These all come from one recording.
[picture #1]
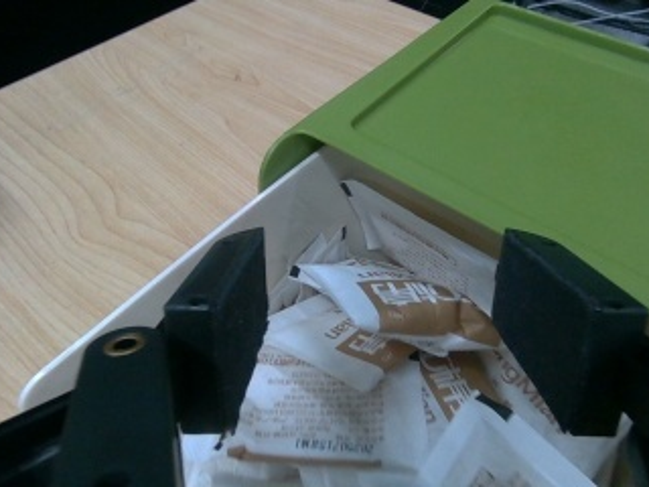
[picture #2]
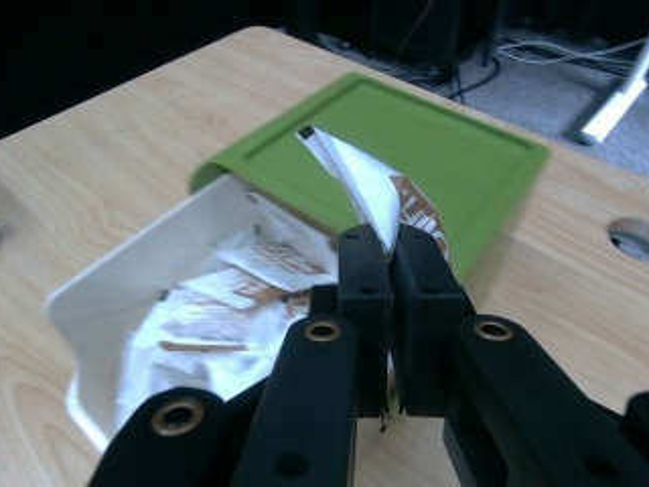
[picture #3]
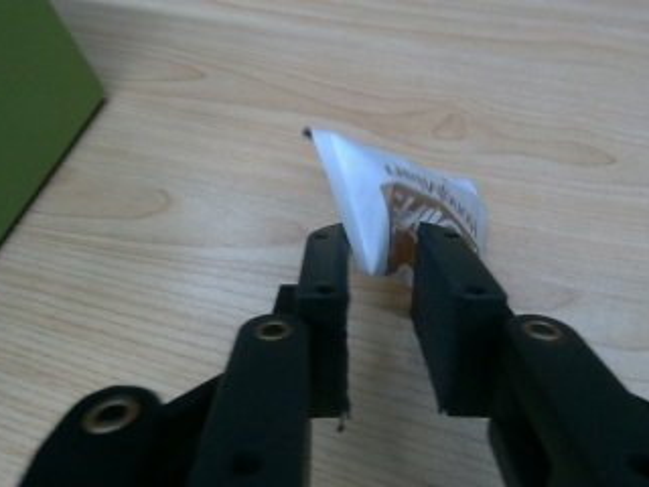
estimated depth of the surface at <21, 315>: 5.4 inches
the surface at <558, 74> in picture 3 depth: 6.9 inches
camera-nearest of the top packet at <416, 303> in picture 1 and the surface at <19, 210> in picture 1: The top packet at <416, 303> in picture 1
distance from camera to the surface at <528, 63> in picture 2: 68.6 inches
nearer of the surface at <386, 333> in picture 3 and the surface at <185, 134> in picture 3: The surface at <386, 333> in picture 3
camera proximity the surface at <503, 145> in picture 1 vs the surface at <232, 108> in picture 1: The surface at <503, 145> in picture 1
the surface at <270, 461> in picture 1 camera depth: 4.6 inches
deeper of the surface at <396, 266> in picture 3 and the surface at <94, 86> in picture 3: The surface at <94, 86> in picture 3
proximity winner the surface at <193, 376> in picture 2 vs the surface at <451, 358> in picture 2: The surface at <451, 358> in picture 2
